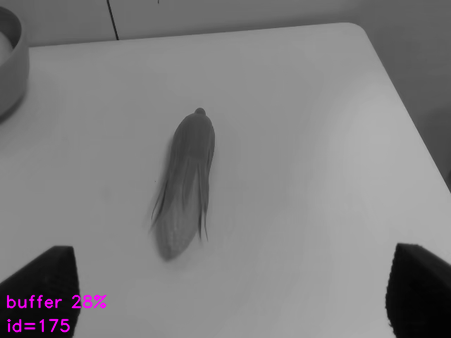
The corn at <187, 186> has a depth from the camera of forty-four centimetres.
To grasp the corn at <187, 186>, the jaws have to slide left.
